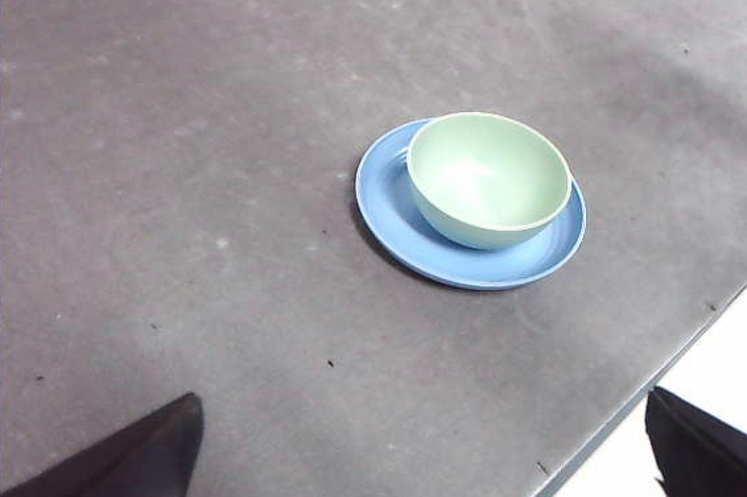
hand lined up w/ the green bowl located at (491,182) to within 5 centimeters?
No
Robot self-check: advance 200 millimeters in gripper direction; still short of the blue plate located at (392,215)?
Yes
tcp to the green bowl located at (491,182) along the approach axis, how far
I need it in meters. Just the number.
0.431
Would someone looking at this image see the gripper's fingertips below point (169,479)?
No
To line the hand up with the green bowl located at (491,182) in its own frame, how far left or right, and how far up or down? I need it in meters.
right 0.058 and down 0.051
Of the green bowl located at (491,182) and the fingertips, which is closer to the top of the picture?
The green bowl located at (491,182)
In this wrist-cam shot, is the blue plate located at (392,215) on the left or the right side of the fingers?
left
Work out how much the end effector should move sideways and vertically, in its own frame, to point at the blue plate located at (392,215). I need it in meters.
left 0.030 and down 0.068
